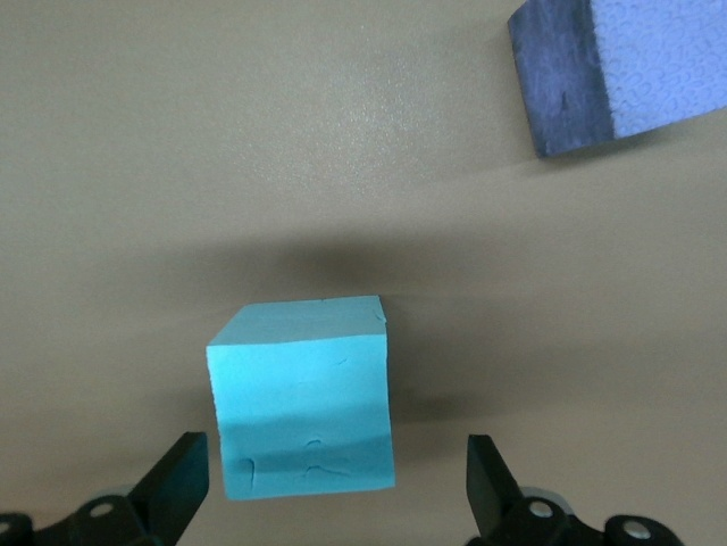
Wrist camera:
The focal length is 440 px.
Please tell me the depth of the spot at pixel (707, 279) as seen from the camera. Maybe 211 millimetres.
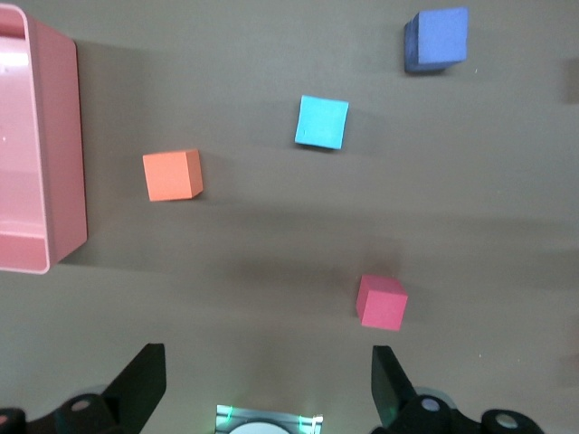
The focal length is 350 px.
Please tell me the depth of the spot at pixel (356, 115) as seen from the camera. Maybe 504 millimetres.
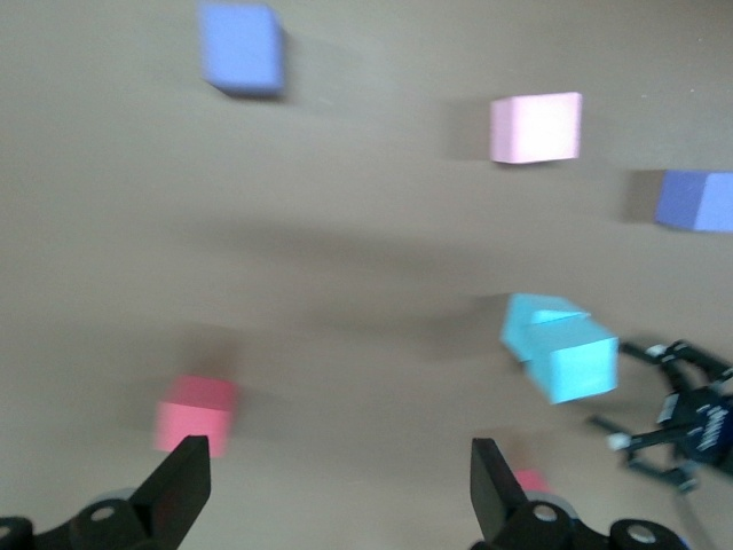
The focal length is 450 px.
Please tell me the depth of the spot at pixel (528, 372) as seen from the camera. Maybe 556 millimetres.
